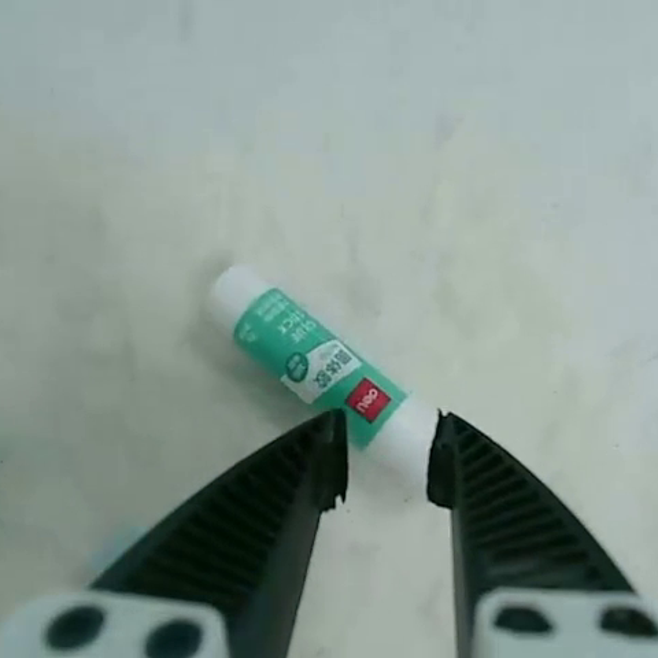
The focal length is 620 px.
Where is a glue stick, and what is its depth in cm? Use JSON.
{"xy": [391, 425], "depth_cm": 15.9}
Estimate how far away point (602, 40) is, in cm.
22.6
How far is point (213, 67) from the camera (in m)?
0.212
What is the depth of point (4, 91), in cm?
20.6
